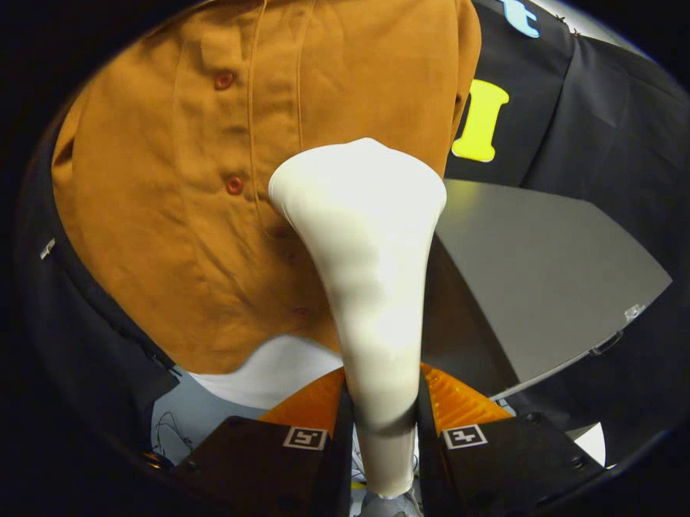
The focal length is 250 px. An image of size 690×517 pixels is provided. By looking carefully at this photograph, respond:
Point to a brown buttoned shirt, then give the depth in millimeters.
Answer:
(195, 205), 163 millimeters

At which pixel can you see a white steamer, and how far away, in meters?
(366, 282), 0.106 meters

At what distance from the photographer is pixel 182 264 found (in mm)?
186

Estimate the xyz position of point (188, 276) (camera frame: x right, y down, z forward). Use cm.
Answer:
(-14.0, 1.7, 19.3)

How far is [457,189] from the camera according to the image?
0.994ft

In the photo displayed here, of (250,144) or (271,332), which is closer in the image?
(250,144)

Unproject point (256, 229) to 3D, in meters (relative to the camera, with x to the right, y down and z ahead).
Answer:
(-0.069, -0.025, 0.185)

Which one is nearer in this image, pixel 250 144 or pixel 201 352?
pixel 250 144

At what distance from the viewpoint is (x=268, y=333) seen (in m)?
0.244

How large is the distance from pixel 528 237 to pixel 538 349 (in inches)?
6.68

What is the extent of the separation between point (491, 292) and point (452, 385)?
0.110 meters

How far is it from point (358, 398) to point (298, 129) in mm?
188

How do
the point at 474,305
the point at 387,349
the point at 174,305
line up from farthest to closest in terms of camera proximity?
the point at 174,305 → the point at 474,305 → the point at 387,349

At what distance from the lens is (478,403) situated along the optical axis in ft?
0.262

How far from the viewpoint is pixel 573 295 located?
16.8cm

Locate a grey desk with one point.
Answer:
[550,282]

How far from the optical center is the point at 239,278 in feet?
0.667

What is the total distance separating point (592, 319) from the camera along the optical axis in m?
0.144

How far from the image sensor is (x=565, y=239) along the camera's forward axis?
24.1 centimetres

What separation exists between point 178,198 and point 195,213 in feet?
0.067
